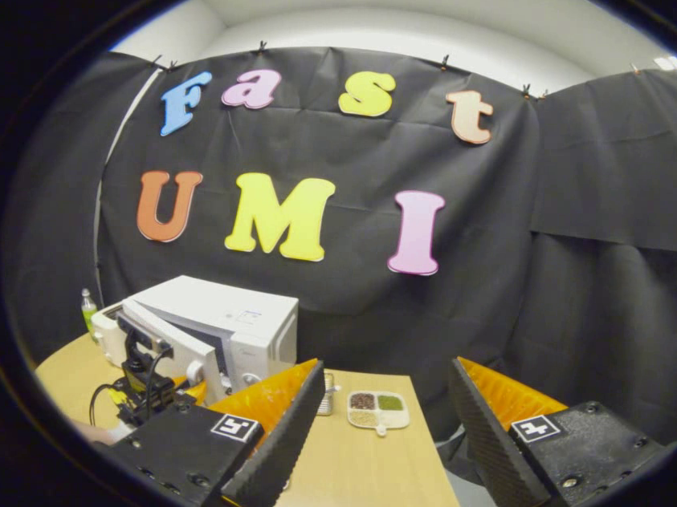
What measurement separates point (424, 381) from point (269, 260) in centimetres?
78.8

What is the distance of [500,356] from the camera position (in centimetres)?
81.1

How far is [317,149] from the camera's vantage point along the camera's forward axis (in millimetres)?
852

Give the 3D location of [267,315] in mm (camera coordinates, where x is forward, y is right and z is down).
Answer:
(597, -178, 168)

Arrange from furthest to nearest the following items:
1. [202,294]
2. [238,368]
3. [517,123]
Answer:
[517,123]
[202,294]
[238,368]

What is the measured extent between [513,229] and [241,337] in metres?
0.958

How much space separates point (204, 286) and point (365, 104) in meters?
0.919

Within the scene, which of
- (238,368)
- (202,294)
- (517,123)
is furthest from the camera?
(517,123)

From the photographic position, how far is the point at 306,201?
0.866 meters

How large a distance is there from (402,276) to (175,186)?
894 millimetres

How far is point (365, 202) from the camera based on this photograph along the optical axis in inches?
33.89

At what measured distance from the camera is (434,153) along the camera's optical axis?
2.753 ft

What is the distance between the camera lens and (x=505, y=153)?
0.795 m

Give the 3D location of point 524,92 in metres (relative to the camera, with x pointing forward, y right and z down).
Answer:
(0.771, 0.848, -0.935)

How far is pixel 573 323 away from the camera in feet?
1.699

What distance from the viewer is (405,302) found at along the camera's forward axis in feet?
2.847

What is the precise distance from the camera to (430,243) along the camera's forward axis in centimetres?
84.8

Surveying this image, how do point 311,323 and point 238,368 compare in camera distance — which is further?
point 311,323

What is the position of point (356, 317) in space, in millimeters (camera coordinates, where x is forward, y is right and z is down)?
(880, 61, 254)

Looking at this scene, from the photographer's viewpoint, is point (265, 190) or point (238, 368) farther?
point (265, 190)

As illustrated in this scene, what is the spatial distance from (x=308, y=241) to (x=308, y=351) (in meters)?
0.463

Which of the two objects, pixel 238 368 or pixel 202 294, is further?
pixel 202 294

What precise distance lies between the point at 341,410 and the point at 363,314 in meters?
0.401
